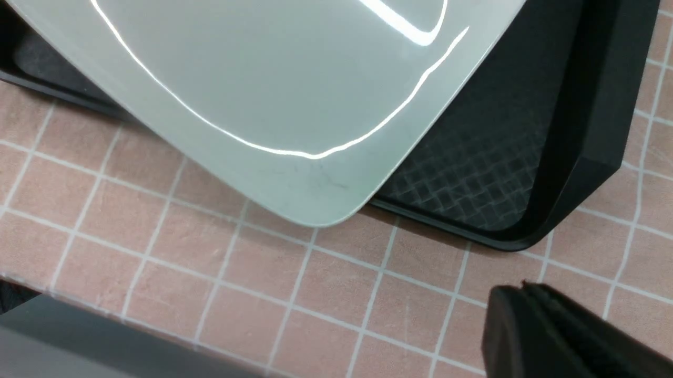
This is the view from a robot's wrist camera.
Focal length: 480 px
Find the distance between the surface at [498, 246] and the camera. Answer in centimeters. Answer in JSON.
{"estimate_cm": 31}

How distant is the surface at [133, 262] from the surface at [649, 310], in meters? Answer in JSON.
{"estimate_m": 0.34}

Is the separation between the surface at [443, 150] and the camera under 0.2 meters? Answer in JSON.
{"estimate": false}

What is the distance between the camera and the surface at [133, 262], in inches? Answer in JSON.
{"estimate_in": 12}

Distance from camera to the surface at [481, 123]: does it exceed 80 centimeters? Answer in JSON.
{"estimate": false}

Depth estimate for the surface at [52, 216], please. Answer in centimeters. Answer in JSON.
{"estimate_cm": 31}

